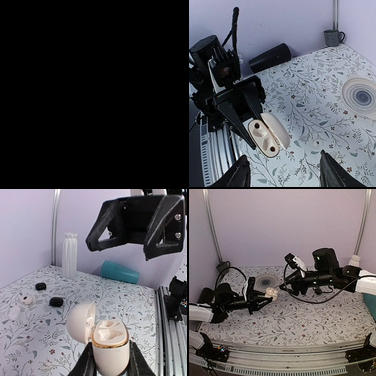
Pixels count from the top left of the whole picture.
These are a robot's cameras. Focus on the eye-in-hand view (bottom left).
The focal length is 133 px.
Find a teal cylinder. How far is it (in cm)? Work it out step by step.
Position in the image: (120, 271)
Edges: (101, 267), (138, 276)
Size in pixels = √((138 - 101)² + (276 - 267)²) = 38 px
Physical size ≈ 21.7 cm
Depth = focal length · physical size / size in pixels = 133 · 21.7 / 38 = 76.0 cm
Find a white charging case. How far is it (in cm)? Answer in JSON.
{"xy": [109, 338], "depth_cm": 7.6}
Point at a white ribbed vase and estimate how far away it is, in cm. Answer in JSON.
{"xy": [69, 254], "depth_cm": 65.1}
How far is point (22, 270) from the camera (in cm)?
62.8
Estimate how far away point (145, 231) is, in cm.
16.7
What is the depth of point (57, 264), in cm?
90.0
